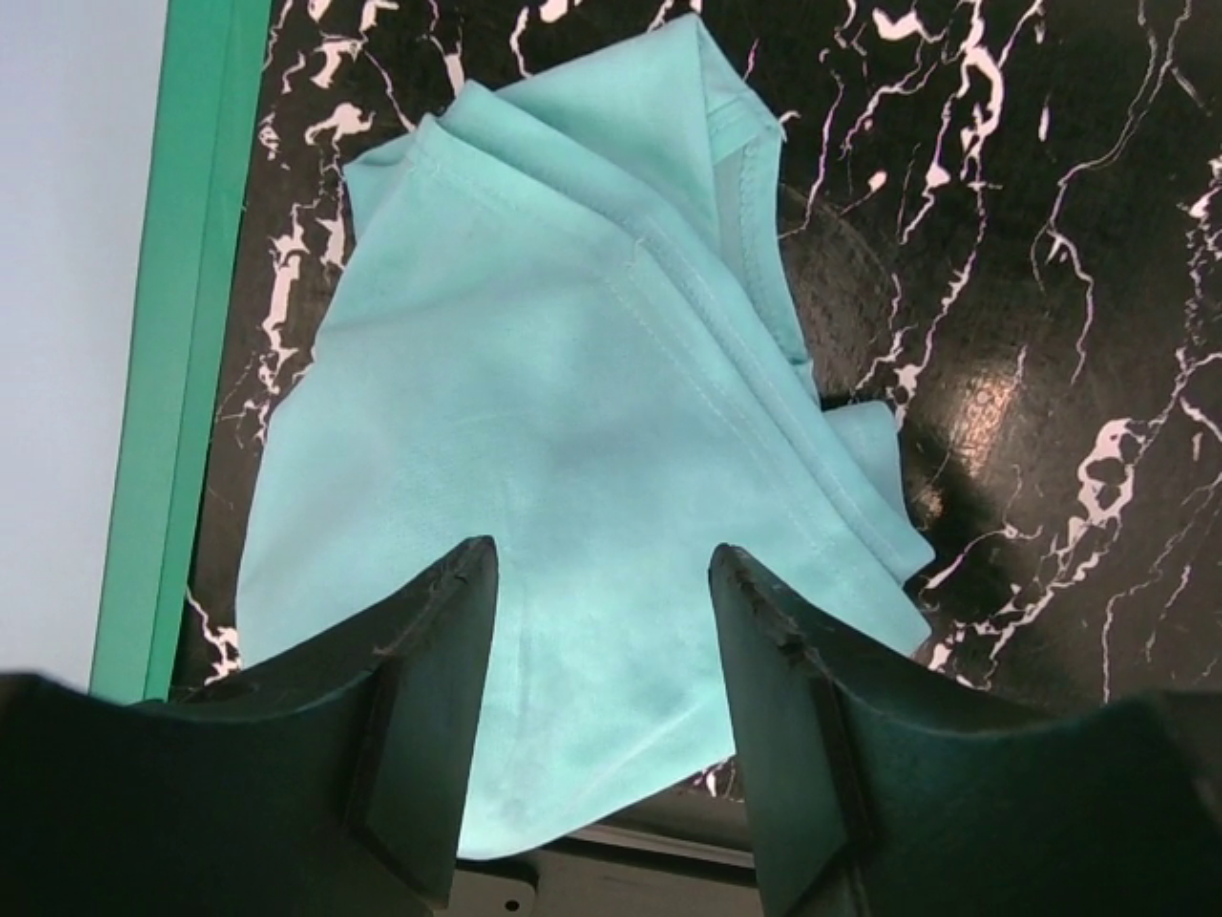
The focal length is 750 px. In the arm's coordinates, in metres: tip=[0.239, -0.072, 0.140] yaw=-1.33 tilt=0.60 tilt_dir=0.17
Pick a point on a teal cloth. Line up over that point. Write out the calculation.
Teal cloth: at (562, 371)
Spot straight below the gripper: (595, 470)
Error right in the picture ≈ -0.009 m
Error up in the picture ≈ 0.028 m
Picture right, in the arm's axes = (cos(yaw), sin(yaw)) = (cos(-1.33), sin(-1.33)) = (0.238, -0.971)
Picture up, in the arm's axes = (-sin(yaw), cos(yaw)) = (0.971, 0.238)
Move = error right × picture right + error up × picture up = -0.009 × (0.238, -0.971) + 0.028 × (0.971, 0.238) = (0.025, 0.015) m
New position = tip + move = (0.239, -0.072) + (0.025, 0.015) = (0.264, -0.057) m
Length of the move = √(0.025² + 0.015²) = 0.029 m
Lined up before the move (within 0.02 m)? 0.029 ≥ 0.02, so no
